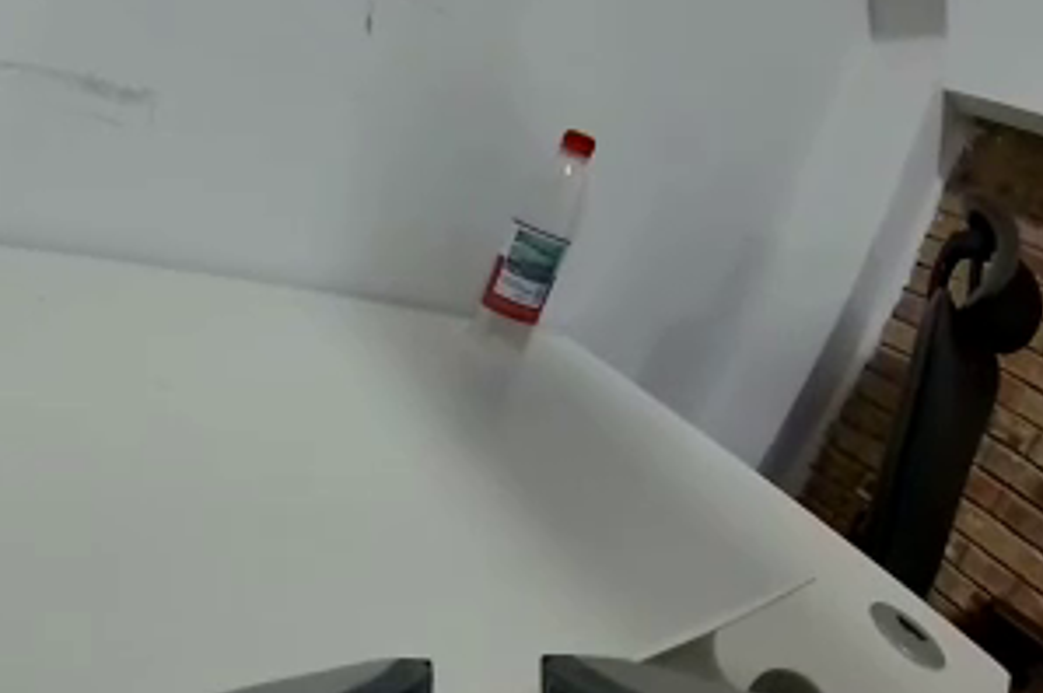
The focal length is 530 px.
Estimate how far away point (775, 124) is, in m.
0.758
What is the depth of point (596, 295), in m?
0.739
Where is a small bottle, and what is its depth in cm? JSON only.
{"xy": [547, 218], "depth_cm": 50.5}
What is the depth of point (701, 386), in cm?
100.4
